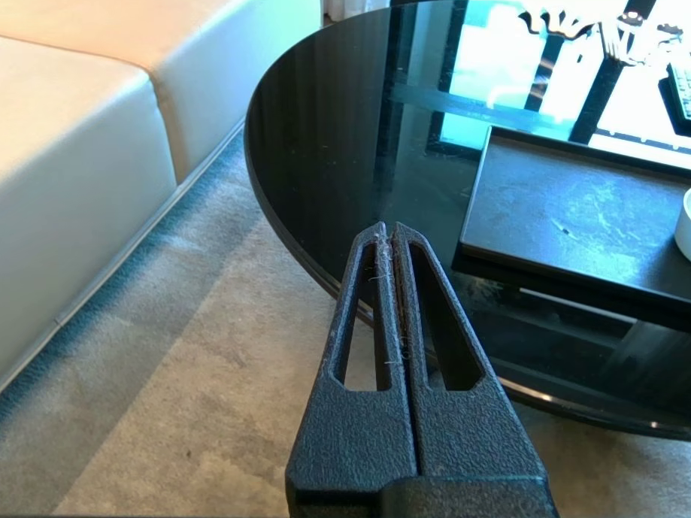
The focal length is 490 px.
**Question:** From the camera, how far is pixel x=43, y=216?
1: 2.456 meters 2: 1.307 meters 3: 0.695 meters
**Answer:** 3

**Question:** Estimate how far from the lens pixel x=163, y=296 is.
1: 1.982 meters 2: 0.520 meters 3: 1.016 meters
**Answer:** 3

**Question:** How far away from the viewer does pixel x=250, y=425 sit?
1: 0.823 meters 2: 1.282 meters 3: 0.528 meters
**Answer:** 1

